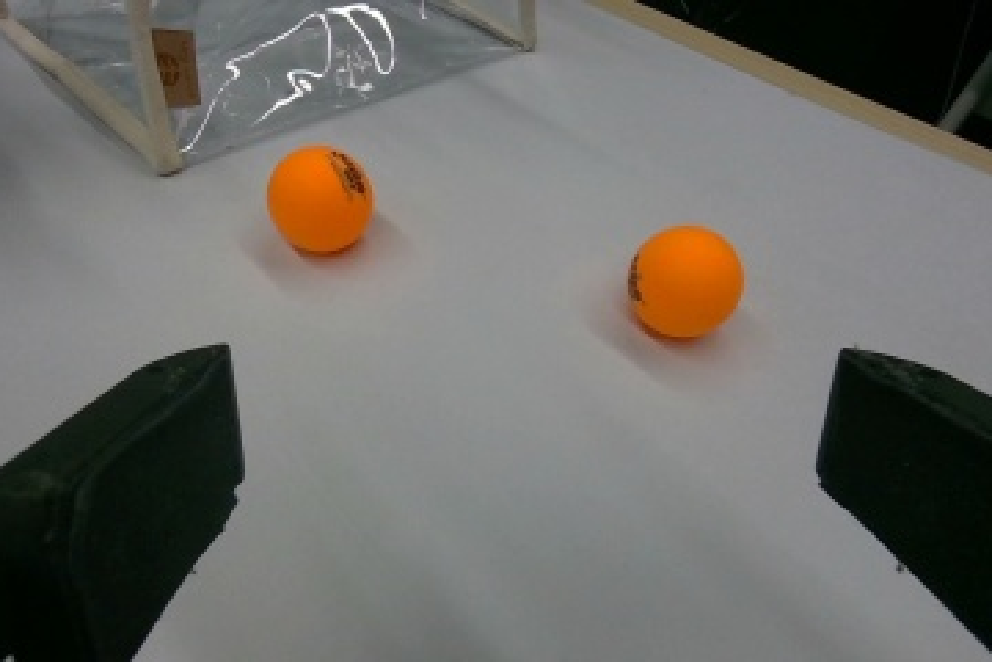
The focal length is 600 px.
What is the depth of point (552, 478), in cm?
18.2
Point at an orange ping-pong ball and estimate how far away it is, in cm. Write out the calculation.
Location: (687, 266)
Endpoints: (629, 282), (742, 282)
Span in pixels = 742 - 629 = 113 px
Physical span ≈ 3.8 cm
Depth = focal length × physical span / span in pixels = 600 × 3.8 / 113 = 20.2 cm
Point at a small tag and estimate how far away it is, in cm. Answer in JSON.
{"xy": [172, 42], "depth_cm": 25.4}
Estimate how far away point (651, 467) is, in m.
0.188
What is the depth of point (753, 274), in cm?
25.6
